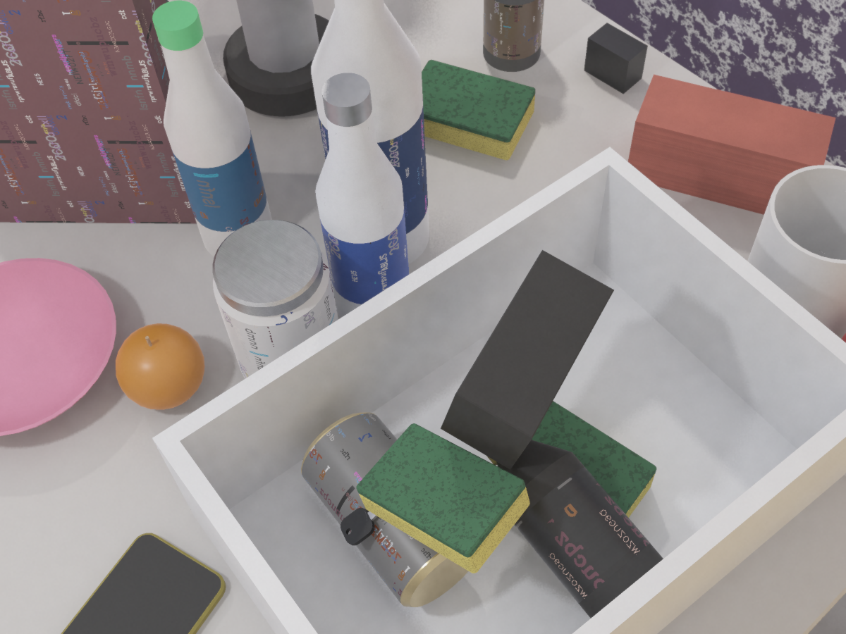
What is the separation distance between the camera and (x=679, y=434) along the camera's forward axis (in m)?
0.77

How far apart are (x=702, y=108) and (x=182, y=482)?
508 mm

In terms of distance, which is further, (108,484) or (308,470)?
(108,484)

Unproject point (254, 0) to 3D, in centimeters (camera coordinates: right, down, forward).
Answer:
(-14.0, -26.4, 88.0)

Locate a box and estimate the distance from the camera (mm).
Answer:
(526,360), 631 mm

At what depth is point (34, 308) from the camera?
0.84 m

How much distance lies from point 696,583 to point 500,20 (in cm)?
52.5

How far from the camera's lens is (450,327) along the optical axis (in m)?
0.77

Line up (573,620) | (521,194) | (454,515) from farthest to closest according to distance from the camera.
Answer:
1. (521,194)
2. (573,620)
3. (454,515)

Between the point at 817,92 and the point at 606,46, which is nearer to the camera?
the point at 606,46

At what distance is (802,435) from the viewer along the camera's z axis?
29.18 inches

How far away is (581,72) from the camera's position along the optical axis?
0.98 metres

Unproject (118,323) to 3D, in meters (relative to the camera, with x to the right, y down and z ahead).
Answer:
(-0.243, 0.005, 0.842)

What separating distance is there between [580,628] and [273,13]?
57.0cm

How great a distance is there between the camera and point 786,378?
720 mm

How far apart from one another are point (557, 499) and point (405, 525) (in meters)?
0.10

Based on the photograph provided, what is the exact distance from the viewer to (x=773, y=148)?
829 mm

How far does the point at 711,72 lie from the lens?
1.30 metres

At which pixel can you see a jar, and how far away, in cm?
(271, 290), 70.1 cm
